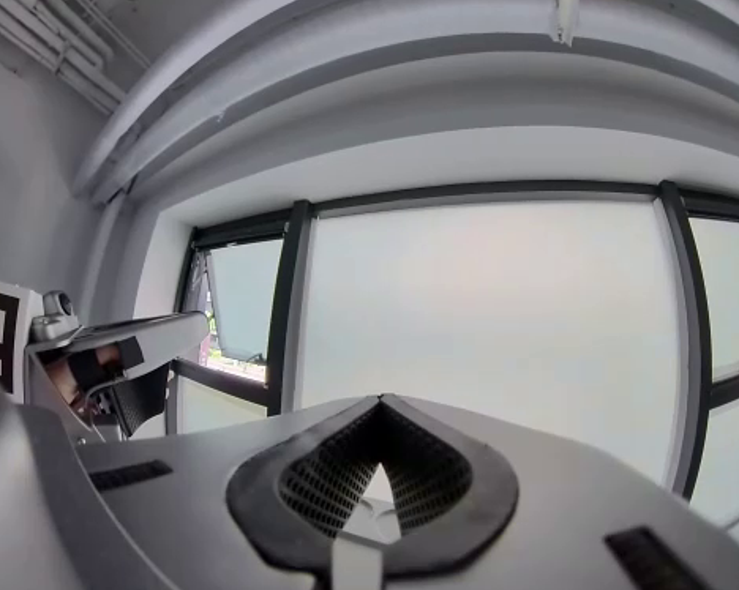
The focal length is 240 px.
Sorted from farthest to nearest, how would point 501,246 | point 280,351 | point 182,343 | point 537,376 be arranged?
point 280,351 → point 501,246 → point 537,376 → point 182,343

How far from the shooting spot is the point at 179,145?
0.916 m

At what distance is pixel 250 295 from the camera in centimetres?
128.7

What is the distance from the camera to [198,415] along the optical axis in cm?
115.3

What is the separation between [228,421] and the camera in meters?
1.064

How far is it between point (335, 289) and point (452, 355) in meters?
0.532

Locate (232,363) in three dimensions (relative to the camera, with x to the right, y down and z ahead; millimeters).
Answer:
(-860, 438, 1382)

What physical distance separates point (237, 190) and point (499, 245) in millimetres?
1142

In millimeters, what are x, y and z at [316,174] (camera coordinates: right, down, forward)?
(-209, -466, 850)

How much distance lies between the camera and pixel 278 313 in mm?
974

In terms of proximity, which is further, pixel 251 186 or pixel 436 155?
pixel 251 186

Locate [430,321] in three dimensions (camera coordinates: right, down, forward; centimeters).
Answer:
(21.8, 9.5, 84.0)

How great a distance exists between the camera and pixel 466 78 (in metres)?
0.595

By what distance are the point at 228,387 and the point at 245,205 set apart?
0.898 metres

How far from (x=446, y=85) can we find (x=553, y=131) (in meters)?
0.395

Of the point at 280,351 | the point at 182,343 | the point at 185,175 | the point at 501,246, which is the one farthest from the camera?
the point at 185,175

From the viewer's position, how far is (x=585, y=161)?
0.576 m

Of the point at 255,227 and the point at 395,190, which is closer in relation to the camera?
the point at 395,190

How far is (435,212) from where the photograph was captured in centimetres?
92.0

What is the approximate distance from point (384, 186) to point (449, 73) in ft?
1.607

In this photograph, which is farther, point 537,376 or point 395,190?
point 395,190

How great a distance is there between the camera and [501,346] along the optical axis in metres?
0.738

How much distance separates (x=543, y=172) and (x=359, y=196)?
75.7cm
